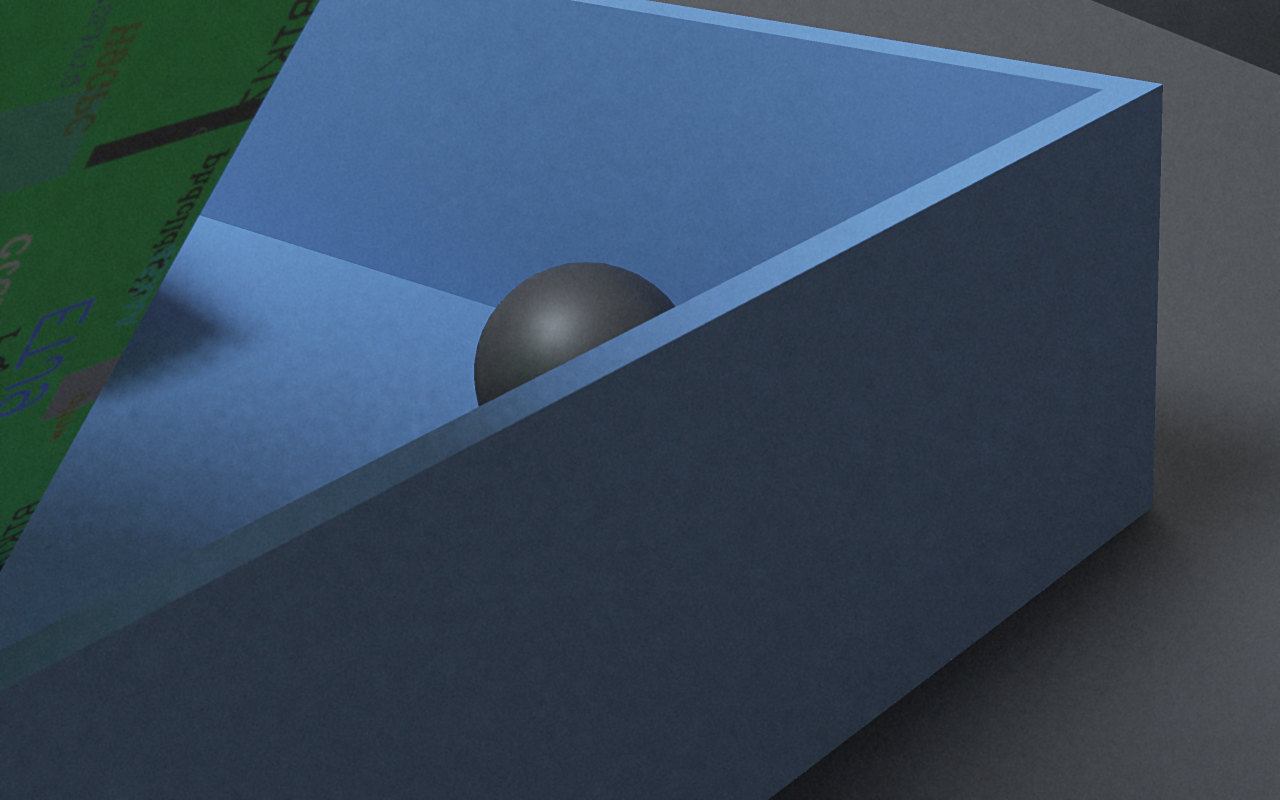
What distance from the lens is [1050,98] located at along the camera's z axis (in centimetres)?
33.3

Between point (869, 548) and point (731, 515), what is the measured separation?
3.3cm

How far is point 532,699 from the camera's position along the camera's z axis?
0.251 m

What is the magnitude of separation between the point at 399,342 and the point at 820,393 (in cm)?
17.9

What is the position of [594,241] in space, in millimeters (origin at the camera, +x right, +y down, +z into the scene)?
(-9, -32, 422)

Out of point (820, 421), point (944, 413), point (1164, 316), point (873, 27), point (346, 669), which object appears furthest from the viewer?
point (873, 27)

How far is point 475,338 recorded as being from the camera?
1.441ft

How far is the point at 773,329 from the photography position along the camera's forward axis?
0.268 meters

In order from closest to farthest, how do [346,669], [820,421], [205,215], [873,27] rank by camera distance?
[346,669]
[820,421]
[205,215]
[873,27]

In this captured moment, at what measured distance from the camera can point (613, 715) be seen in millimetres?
263

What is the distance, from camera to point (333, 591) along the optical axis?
0.731ft

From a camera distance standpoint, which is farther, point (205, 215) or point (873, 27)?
point (873, 27)

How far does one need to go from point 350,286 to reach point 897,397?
207 millimetres

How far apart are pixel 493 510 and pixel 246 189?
285 millimetres

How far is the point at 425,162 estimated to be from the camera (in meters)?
0.451

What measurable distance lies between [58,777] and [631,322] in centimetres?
17.0

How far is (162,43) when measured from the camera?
157mm

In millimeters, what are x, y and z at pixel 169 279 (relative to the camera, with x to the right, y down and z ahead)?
(-109, -28, 485)

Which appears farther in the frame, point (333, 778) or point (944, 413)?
point (944, 413)

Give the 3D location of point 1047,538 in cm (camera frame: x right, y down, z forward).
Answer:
(6.5, 2.2, 33.3)

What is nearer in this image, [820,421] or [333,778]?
[333,778]

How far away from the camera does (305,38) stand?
1.524 feet

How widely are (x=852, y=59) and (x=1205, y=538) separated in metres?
0.100
